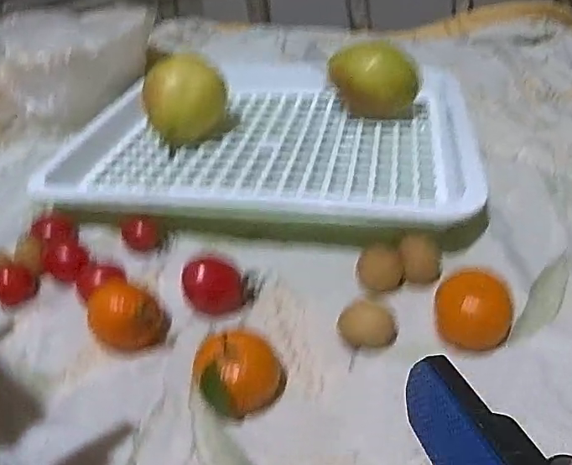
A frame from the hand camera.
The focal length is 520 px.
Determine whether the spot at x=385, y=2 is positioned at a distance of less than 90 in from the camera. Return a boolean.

true

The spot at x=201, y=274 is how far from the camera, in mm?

266 mm

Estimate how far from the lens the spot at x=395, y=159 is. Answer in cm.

37.6 cm

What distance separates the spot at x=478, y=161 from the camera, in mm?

320 mm

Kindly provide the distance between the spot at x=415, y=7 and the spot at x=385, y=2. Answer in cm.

9.8 cm

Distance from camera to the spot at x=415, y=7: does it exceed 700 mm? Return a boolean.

true

